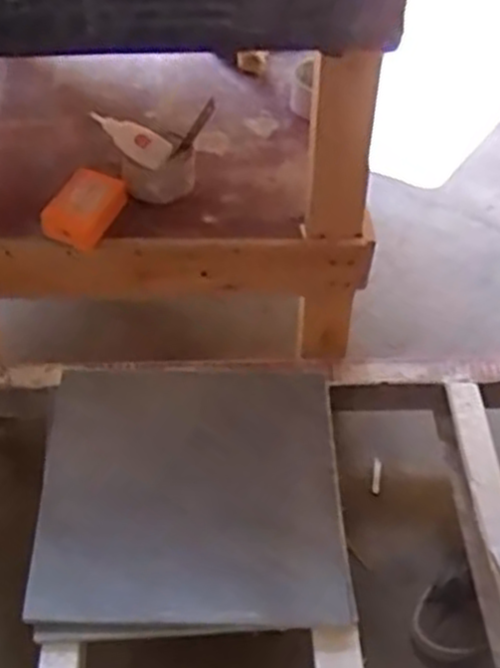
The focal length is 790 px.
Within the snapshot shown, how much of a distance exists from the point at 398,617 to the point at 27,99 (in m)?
0.791

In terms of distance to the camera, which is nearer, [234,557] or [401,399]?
[234,557]

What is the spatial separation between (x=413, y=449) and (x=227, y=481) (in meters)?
0.332

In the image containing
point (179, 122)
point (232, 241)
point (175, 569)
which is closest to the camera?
point (175, 569)

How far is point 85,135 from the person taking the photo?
0.986 metres

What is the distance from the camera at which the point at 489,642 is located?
814 millimetres

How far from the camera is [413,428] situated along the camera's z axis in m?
1.062

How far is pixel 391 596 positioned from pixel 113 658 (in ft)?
1.123

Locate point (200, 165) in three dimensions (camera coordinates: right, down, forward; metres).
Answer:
(-0.060, -0.196, 0.944)

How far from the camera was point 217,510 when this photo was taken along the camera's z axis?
2.617ft

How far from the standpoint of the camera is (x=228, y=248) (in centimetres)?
89.6

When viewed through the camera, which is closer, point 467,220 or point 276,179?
point 276,179

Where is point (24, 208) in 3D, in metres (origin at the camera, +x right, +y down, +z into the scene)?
(-0.261, -0.144, 0.911)

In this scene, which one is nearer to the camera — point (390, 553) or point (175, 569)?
point (175, 569)

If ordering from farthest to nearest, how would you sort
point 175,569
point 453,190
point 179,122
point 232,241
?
point 453,190 > point 179,122 > point 232,241 > point 175,569

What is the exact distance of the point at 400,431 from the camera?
106.2 centimetres

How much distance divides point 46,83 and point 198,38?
409mm

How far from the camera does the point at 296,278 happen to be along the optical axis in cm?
91.3

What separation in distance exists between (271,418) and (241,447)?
0.051 m

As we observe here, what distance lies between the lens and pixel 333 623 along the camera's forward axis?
0.721 meters

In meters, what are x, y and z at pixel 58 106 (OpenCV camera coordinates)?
(-0.245, -0.286, 1.017)

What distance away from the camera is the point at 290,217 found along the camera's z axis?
2.983 feet

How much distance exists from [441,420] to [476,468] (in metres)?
0.109
